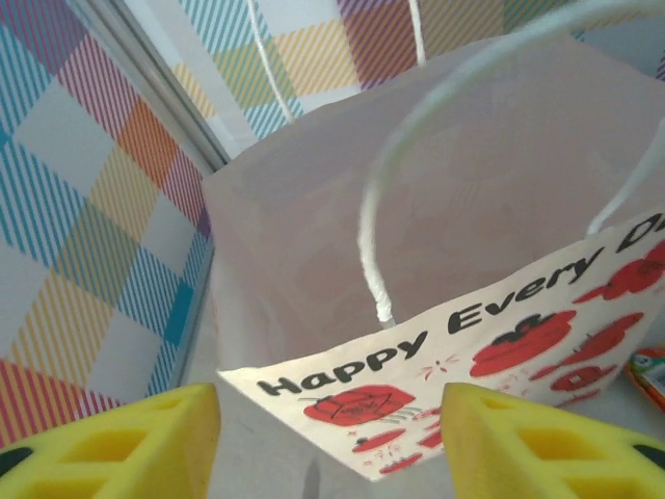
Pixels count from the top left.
| depth of pixel (95, 271) | 43.0 cm |
| estimated depth of pixel (311, 232) | 28.5 cm |
| pixel (249, 35) distance to camera | 49.3 cm |
